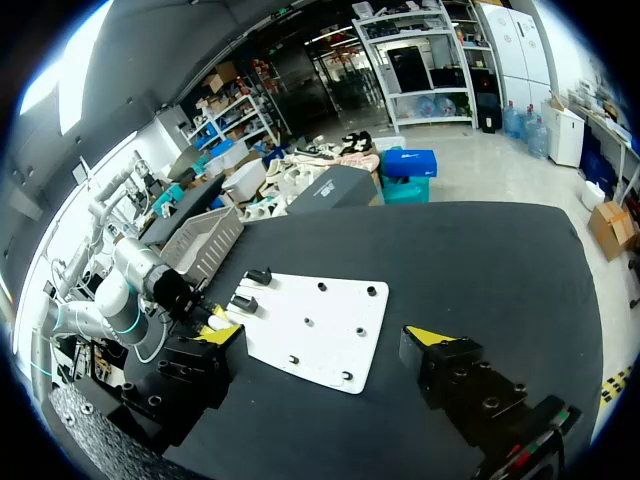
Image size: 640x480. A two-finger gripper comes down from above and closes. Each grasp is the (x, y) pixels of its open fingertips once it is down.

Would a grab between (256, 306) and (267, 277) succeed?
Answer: No

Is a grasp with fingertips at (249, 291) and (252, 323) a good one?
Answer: Yes

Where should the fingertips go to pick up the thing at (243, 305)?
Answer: [[233, 307], [264, 310]]

